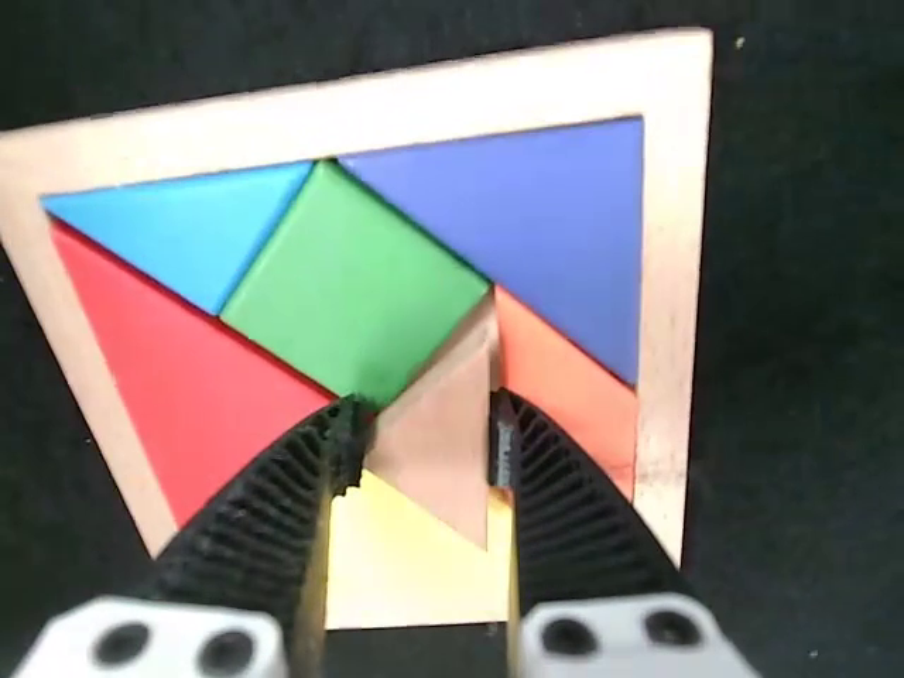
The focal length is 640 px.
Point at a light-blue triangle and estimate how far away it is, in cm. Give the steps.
Pixel: (185, 233)
Opposite edges: (178, 179), (194, 303)
Apparent size = sqrt((194 - 178)^2 + (303 - 179)^2) = 125 px
Actual size ≈ 2.4 cm
Depth = focal length * actual size / apparent size = 640 * 2.4 / 125 = 12.3 cm
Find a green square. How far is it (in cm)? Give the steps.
Pixel: (355, 297)
Opposite edges: (271, 236), (428, 356)
Apparent size = sqrt((428 - 271)^2 + (356 - 236)^2) = 198 px
Actual size ≈ 3.9 cm
Depth = focal length * actual size / apparent size = 640 * 3.9 / 198 = 12.6 cm
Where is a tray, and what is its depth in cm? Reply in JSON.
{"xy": [677, 283], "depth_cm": 12.5}
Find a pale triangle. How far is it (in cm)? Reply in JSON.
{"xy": [439, 452], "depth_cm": 13.0}
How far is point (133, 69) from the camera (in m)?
0.108
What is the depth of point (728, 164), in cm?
11.6
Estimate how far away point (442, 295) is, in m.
0.126
